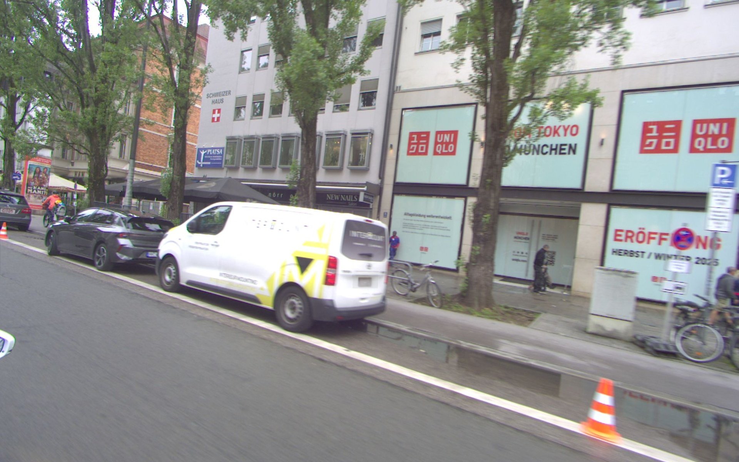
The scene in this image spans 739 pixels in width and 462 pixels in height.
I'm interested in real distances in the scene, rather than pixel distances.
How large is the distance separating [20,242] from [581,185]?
19598 mm

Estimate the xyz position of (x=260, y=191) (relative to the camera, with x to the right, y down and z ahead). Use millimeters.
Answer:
(-6815, -2945, 23393)

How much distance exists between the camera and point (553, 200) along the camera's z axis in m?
15.3

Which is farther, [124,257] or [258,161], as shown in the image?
[258,161]

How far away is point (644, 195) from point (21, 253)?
63.6 ft

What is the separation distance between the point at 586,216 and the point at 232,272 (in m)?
13.4

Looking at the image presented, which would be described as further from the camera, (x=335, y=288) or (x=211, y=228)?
(x=211, y=228)

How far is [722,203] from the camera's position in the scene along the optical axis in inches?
270

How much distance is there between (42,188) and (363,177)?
76.4ft

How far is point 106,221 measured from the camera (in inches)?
354

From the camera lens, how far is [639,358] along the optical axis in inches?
260

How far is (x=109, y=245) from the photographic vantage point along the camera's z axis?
852 cm

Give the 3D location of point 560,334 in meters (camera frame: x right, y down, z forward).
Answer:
(3.79, 1.80, 7.62)

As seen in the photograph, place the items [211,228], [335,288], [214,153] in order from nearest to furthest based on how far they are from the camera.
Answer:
1. [335,288]
2. [211,228]
3. [214,153]

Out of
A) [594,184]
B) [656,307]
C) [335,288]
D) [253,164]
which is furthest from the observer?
[253,164]

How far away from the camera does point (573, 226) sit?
16.6 meters

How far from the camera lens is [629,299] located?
7684mm

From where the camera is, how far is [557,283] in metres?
16.8

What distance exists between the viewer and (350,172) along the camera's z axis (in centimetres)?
2048

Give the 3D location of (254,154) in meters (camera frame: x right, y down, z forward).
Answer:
(-7.35, -5.25, 23.98)

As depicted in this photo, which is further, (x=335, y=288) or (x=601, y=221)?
(x=601, y=221)

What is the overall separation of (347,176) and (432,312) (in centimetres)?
1319

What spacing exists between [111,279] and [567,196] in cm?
1512
